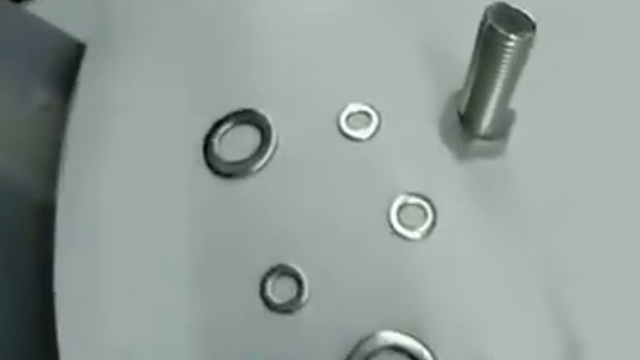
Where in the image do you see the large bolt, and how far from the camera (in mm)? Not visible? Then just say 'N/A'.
(x=492, y=74), 127 mm
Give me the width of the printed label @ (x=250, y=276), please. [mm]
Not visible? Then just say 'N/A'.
N/A
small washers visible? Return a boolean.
true
